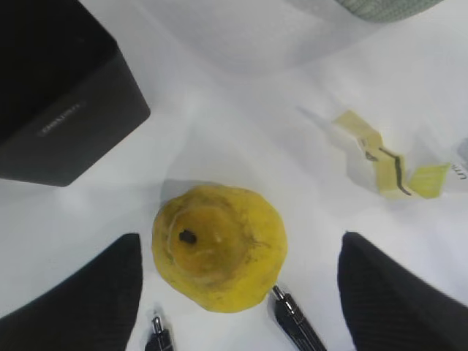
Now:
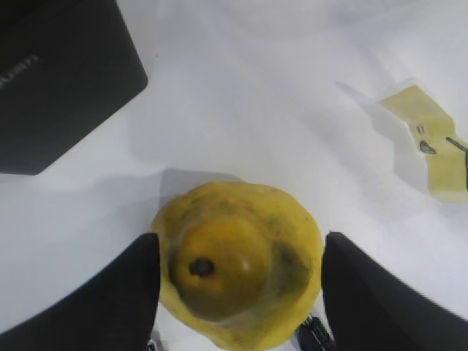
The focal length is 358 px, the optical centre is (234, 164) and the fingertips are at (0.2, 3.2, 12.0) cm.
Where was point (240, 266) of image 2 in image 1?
[214, 239]
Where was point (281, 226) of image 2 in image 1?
[248, 214]
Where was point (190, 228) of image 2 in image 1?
[180, 214]
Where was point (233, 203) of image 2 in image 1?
[213, 199]
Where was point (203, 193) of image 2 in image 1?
[191, 193]
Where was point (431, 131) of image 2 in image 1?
[369, 143]
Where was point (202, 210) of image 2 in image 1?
[189, 204]
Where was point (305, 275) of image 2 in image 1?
[266, 249]
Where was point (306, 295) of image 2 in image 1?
[268, 264]
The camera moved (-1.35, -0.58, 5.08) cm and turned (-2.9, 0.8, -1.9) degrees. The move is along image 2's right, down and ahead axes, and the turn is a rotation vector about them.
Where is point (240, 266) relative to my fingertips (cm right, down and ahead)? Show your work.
Match in image 1: (214, 239)
Lens distortion: small
Corrected for the turn = (214, 239) rotated by (2.9, -0.8, 1.9) degrees = (207, 220)
Shift in y = 220 - 266 = -46 px
Pixels from centre = 220 - 164 = 56 px
Depth = (focal length × move down - pixels from centre × move ahead) / shift = (358 × (-0.58) - 56 × 5.08) / (-46) = (-207.64 - 284.48) / (-46) = -492.12 / (-46) = 10.7 cm
Right of the camera = (x - centre x) × depth / focal length = (240 - 234) × 10.7 / 358 = 0.2 cm
Down from the camera = (y - centre y) × depth / focal length = (266 - 164) × 10.7 / 358 = 3.0 cm
From the fingertips = (right, down, depth) - fingertips = (0.2, 3.0, 10.7) - (0.2, 3.2, 12.0) = (0.0, -0.2, -1.3) cm
Would closing now pinch that exact spot? yes
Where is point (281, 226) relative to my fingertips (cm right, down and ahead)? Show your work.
Match in image 1: (248, 214)
Lens distortion: small
Corrected for the turn = (248, 214) rotated by (2.9, -0.8, 1.9) degrees = (242, 196)
Shift in x = 242 - 281 = -39 px
Pixels from centre = 242 - 234 = 8 px
Depth = (focal length × move right - pixels from centre × move ahead) / shift = (358 × (-1.35) - 8 × 5.08) / (-39) = (-483.3 - 40.64) / (-39) = -523.94 / (-39) = 13.4 cm
Right of the camera = (x - centre x) × depth / focal length = (281 - 234) × 13.4 / 358 = 1.8 cm
Down from the camera = (y - centre y) × depth / focal length = (226 - 164) × 13.4 / 358 = 2.3 cm
From the fingertips = (right, down, depth) - fingertips = (1.8, 2.3, 13.4) - (0.2, 3.2, 12.0) = (1.6, -0.9, 1.4) cm
Would closing now pinch that exact spot? no
